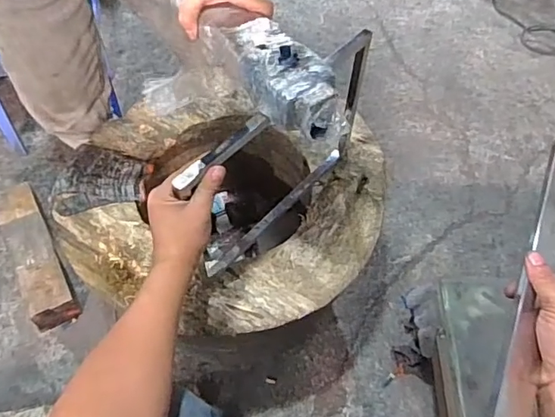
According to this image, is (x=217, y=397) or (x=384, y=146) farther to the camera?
(x=384, y=146)

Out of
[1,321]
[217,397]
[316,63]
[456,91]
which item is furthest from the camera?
[456,91]

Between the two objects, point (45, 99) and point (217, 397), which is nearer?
point (45, 99)

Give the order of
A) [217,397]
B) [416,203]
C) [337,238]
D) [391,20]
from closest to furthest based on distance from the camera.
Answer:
1. [337,238]
2. [217,397]
3. [416,203]
4. [391,20]

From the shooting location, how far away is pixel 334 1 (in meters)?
1.803

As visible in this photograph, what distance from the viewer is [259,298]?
2.453 ft

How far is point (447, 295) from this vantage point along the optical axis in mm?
917

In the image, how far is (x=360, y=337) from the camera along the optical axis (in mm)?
1109

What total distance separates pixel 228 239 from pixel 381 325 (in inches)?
15.45

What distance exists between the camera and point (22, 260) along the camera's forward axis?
1115 millimetres

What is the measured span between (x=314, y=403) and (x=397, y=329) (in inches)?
9.65

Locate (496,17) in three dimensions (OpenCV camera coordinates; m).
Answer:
(0.751, -0.655, 1.744)

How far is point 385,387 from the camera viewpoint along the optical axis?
1.044m

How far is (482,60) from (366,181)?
98.2 centimetres

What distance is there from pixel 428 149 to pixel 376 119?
179mm

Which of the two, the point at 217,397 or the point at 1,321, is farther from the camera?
the point at 1,321

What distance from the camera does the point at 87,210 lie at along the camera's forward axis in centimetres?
81.7

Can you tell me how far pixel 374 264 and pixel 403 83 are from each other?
0.663 metres

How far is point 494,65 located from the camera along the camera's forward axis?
1.611 metres

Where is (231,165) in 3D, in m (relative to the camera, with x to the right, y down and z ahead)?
(-0.103, -0.096, 1.143)

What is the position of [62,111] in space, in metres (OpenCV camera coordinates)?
(-0.394, -0.178, 0.937)

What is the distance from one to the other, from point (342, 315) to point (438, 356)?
28.8 cm

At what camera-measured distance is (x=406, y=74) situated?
1600mm
